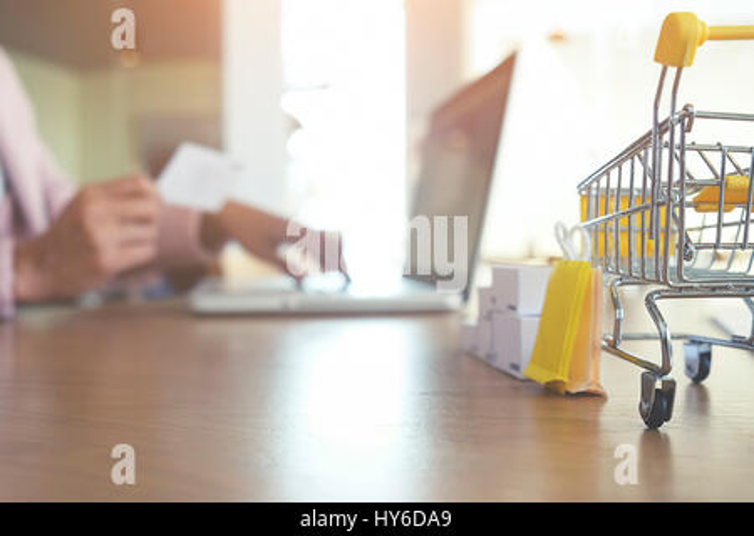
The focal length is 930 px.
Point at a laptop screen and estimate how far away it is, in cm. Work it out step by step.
Pixel: (461, 168)
Edge pixels: (431, 282), (510, 56)
Size in the image = √((510 - 431)² + (282 - 56)²) = 239 px
Real size ≈ 16.5 cm
Distance = focal length · real size / size in the image = 930 · 16.5 / 239 = 64.2 cm
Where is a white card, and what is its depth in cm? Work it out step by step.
Pixel: (198, 178)
Edge pixels: (158, 181), (242, 173)
Size in the image = √((242 - 158)² + (181 - 173)²) = 84 px
Real size ≈ 6.8 cm
Distance = focal length · real size / size in the image = 930 · 6.8 / 84 = 75.3 cm
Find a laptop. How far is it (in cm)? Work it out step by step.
Pixel: (434, 200)
Edge pixels: (203, 314), (515, 59)
Size in the image = √((515 - 203)² + (314 - 59)²) = 403 px
Real size ≈ 29.7 cm
Distance = focal length · real size / size in the image = 930 · 29.7 / 403 = 68.5 cm
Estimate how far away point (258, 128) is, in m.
1.002
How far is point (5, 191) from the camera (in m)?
0.687
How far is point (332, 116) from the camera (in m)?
0.733
